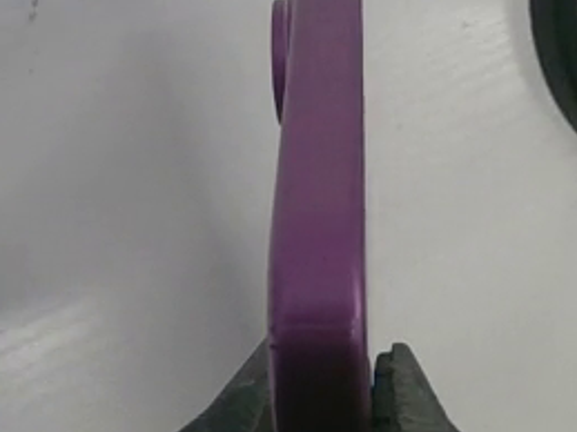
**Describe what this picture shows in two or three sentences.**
A smooth purple object, seen edge-on, runs down the middle of the view to the dark gripper fingers at the bottom. Behind it is a pale grey, slightly shiny surface. Part of a dark curved object shows at the top right edge.

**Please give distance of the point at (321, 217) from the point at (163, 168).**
Close to 14.4 cm.

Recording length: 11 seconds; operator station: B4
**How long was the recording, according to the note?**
11 seconds

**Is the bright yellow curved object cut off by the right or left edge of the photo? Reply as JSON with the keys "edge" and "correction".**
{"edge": "right", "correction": "The curved object is dark, nearly black, not bright yellow."}

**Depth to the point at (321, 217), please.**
Estimated at 8.6 cm.

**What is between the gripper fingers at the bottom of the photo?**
A smooth purple object

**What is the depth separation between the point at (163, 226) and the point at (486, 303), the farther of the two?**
Around 3.7 cm deeper.

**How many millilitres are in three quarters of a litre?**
750 millilitres

